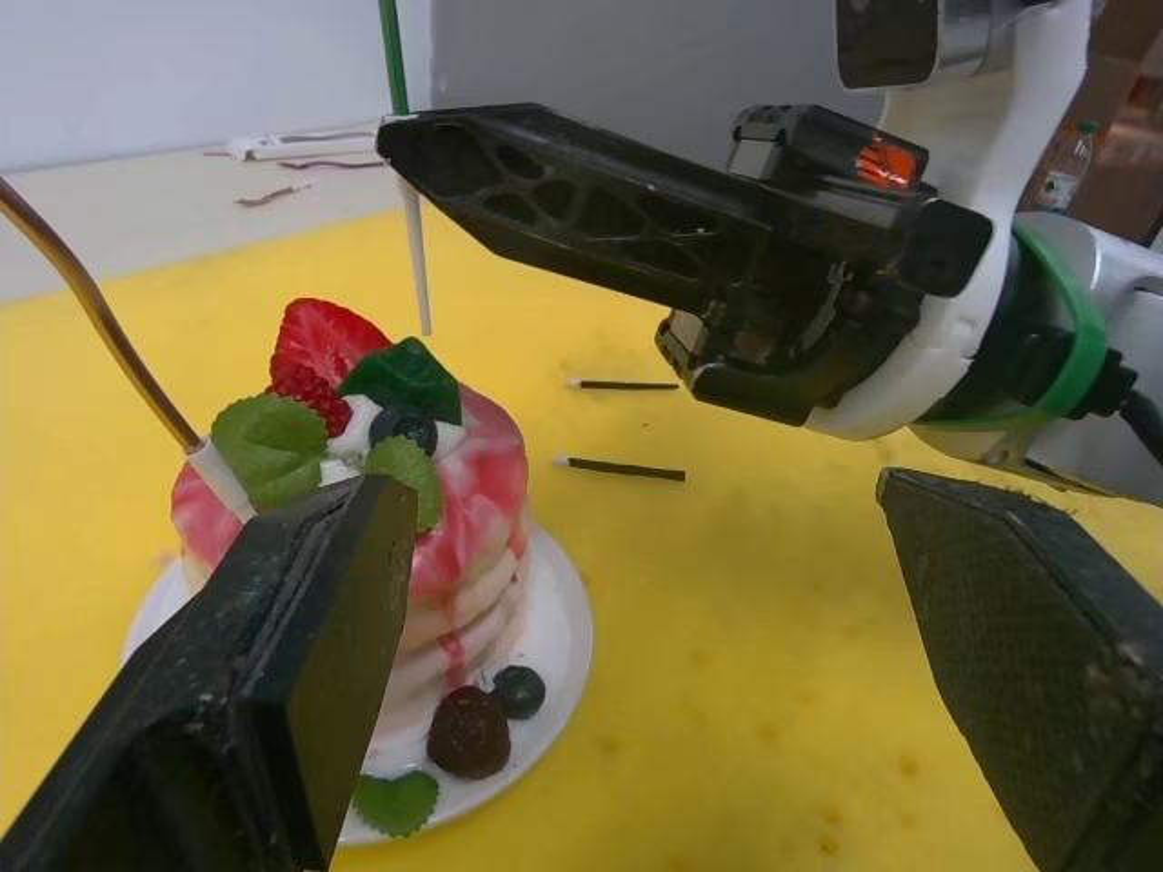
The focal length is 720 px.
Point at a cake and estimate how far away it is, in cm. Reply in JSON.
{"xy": [386, 400], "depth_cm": 15.3}
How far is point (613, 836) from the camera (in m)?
0.166
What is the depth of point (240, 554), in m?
0.070
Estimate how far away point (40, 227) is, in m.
0.100
